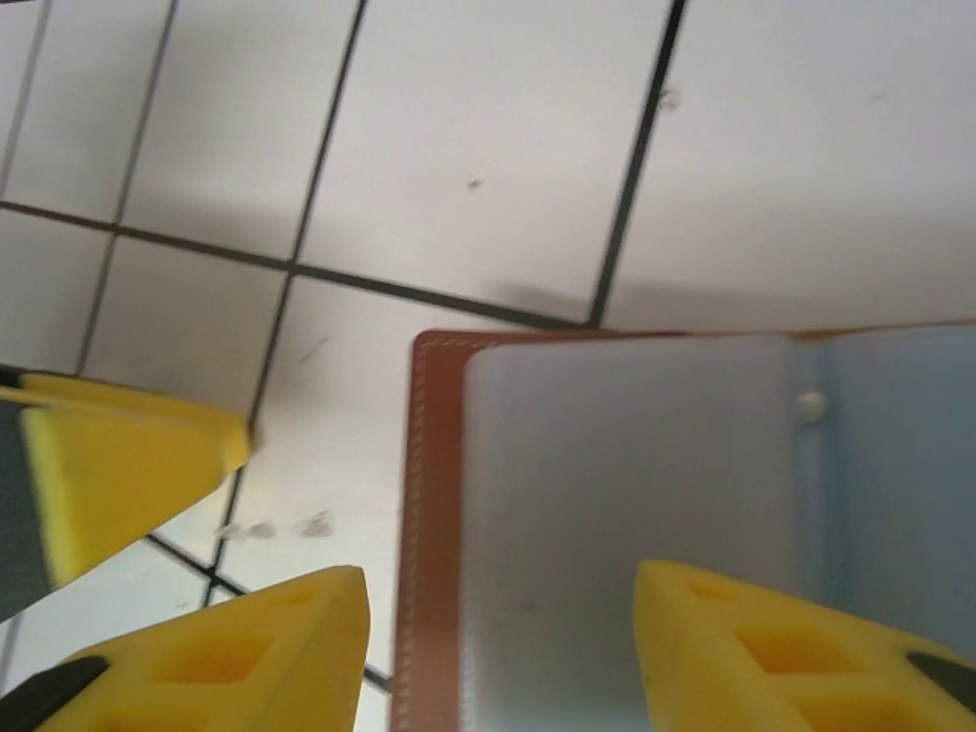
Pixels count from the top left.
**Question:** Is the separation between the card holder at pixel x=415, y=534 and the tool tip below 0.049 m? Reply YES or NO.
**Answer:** YES

